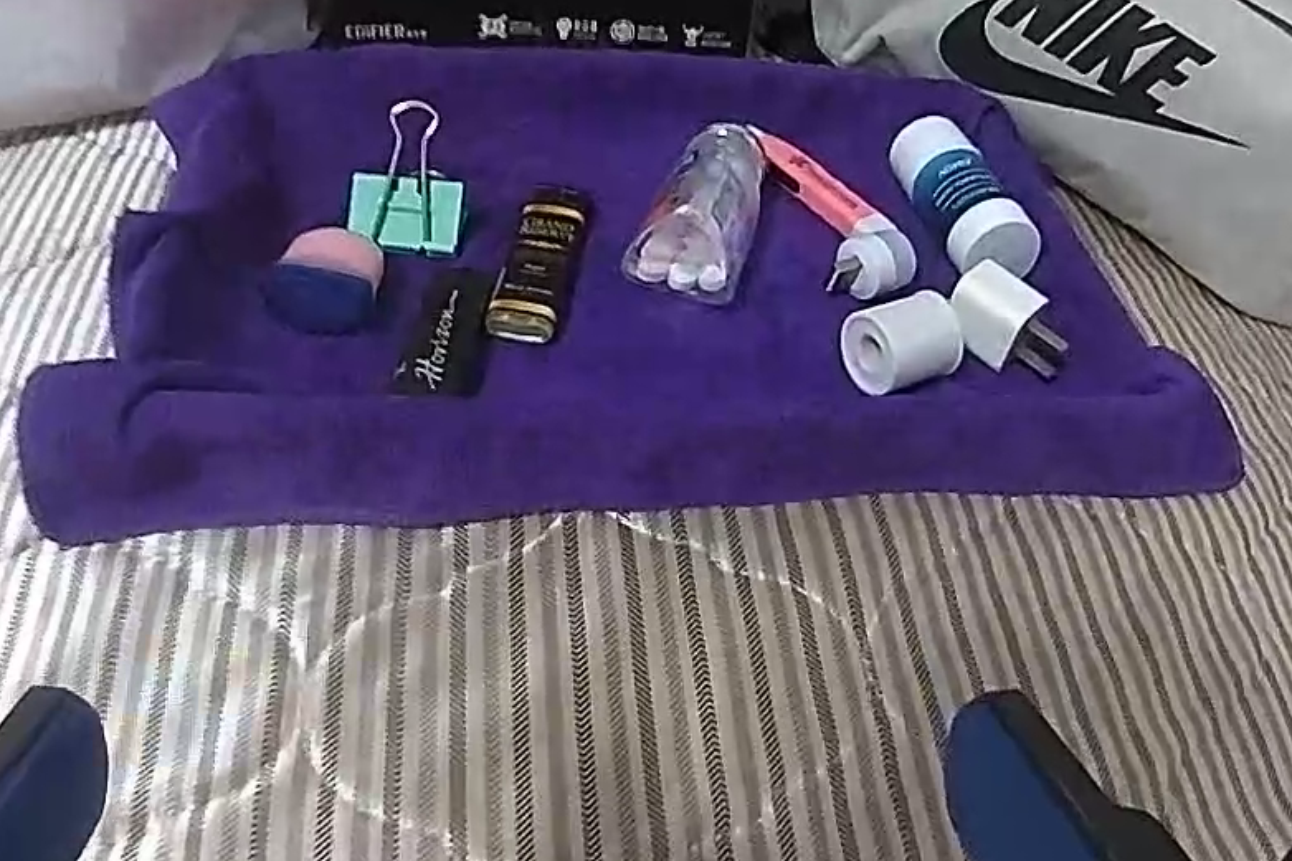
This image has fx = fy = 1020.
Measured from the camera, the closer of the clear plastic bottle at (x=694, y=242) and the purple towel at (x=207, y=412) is the purple towel.
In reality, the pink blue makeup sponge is 4 cm wide.
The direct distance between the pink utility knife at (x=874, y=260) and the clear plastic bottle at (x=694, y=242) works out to 7 cm.
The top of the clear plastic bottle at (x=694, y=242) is 4 cm above the bed.
